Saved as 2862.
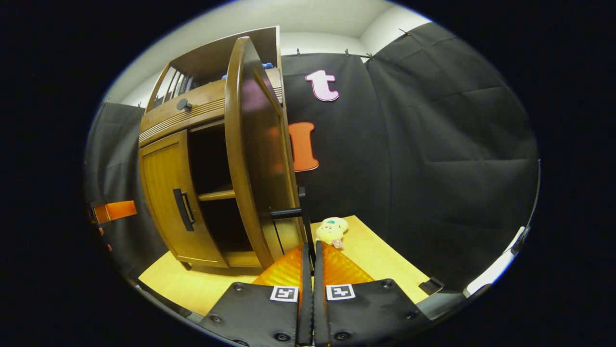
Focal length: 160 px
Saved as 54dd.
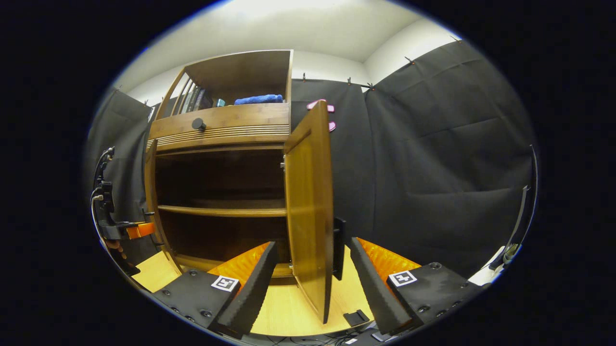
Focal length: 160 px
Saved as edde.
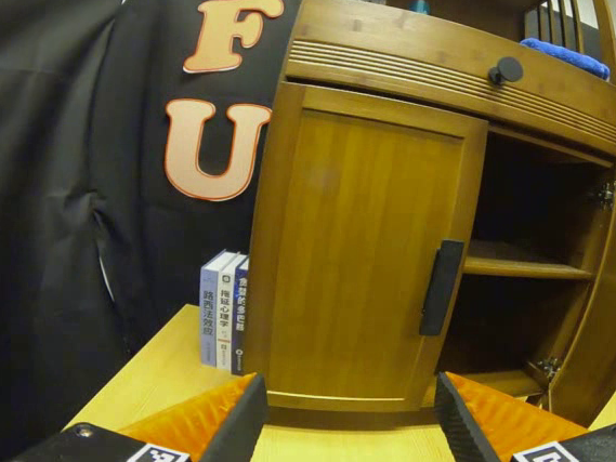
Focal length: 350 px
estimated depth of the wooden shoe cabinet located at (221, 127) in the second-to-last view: 41cm
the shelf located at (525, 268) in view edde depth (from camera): 46cm
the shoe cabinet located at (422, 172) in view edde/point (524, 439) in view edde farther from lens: The shoe cabinet located at (422, 172) in view edde
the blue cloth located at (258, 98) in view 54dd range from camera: 47cm
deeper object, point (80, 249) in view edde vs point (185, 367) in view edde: Point (80, 249) in view edde
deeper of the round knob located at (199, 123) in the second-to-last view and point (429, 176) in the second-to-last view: Point (429, 176) in the second-to-last view
